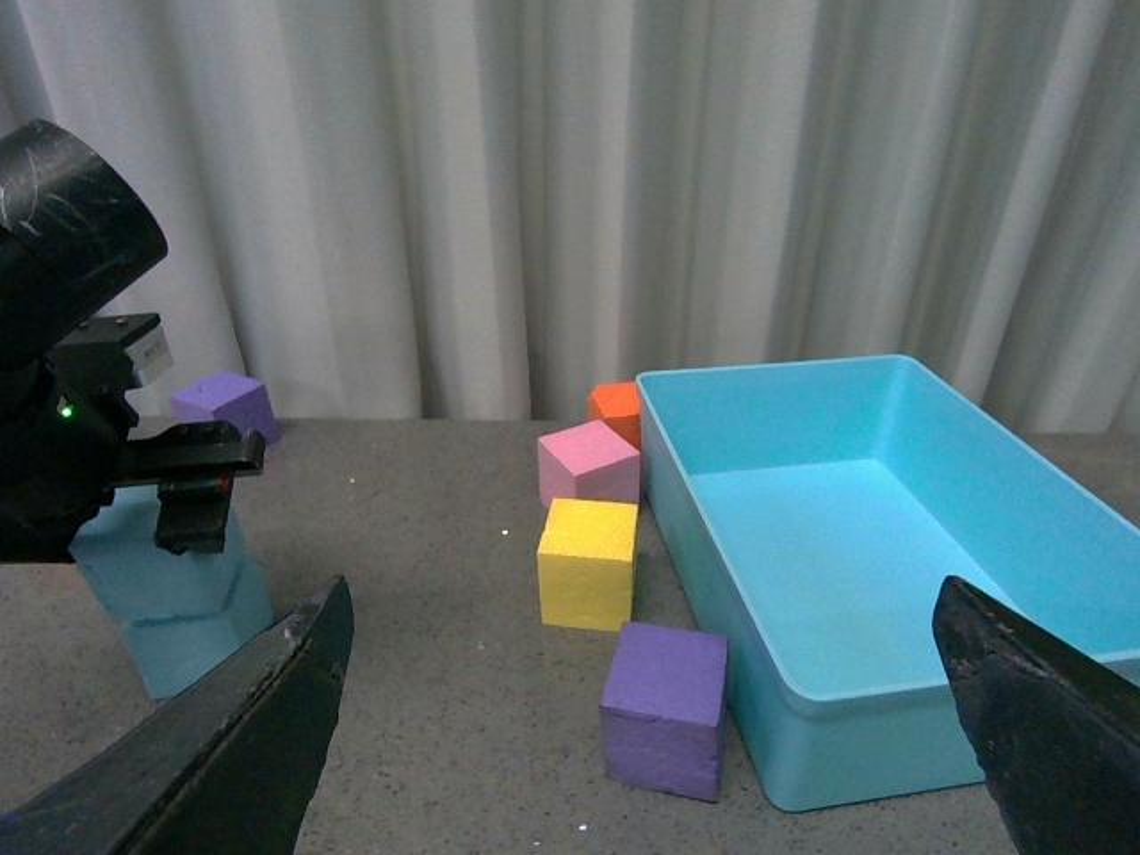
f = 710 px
- check: width of the purple cube at (663, 699) < 9 cm?
- yes
- From this vantage point, how far off is the purple cube at (663, 699)?
- 34.5 cm
- distance camera the big blue-green box at (822, 490)
- 60.0 cm
